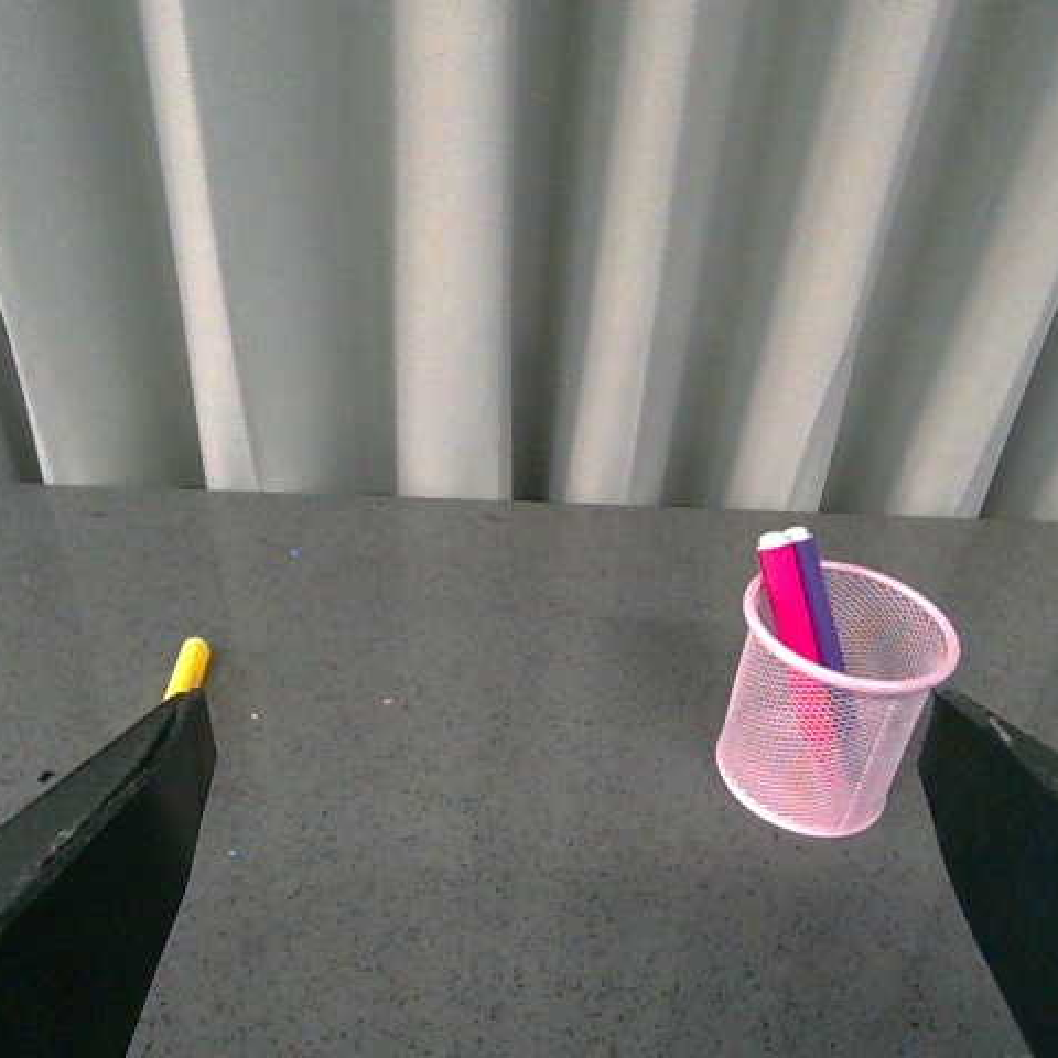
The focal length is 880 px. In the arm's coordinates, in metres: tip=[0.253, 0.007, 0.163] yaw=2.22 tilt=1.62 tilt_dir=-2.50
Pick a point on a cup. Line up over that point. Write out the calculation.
Cup: pixel (836, 702)
Where the gripper would land: below the image
Error right in the image ≈ 0.143 m
Error up in the image ≈ 0.208 m
Image right, in the arm's axes = (cos(yaw), sin(yaw)) = (cos(2.22), sin(2.22)) = (-0.605, 0.797)
Image up, in the arm's axes = (-sin(yaw), cos(yaw)) = (-0.797, -0.605)
Move = error right × image right + error up × image up = 0.143 × (-0.605, 0.797) + 0.208 × (-0.797, -0.605) = (-0.252, -0.012) m
Target = tip + move = (0.253, 0.007) + (-0.252, -0.012) = (0.001, -0.005) m
Distance to move = √((-0.252)² + (-0.012)²) = 0.252 m
Lined up before moving (within 0.02 m)? 0.252 ≥ 0.02, so no
